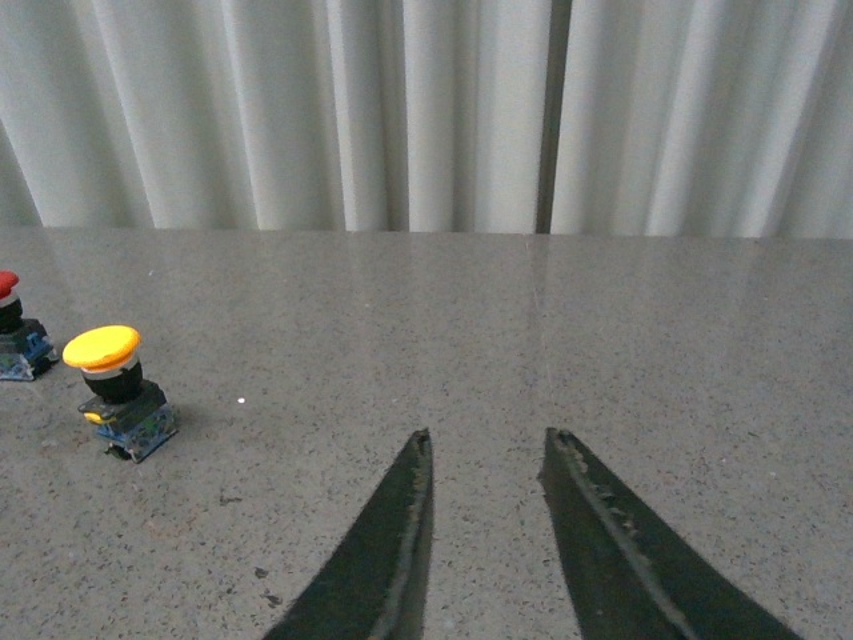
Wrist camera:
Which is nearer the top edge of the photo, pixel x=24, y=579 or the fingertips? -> The fingertips are nearer the top of the photo than pixel x=24, y=579.
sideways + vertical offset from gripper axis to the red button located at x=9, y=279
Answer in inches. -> The sideways and vertical offset from the gripper's axis to the red button located at x=9, y=279 is 12.1 inches to the left and 3.5 inches down.
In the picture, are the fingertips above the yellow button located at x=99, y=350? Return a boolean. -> False.
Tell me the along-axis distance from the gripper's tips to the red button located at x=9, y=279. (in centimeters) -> Something like 26.5 centimeters.
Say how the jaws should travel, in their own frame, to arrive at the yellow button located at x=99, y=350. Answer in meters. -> Go 0.190 meters to the left, 0.088 meters down and 0.170 meters forward.
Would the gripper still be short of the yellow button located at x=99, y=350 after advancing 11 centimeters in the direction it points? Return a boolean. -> True
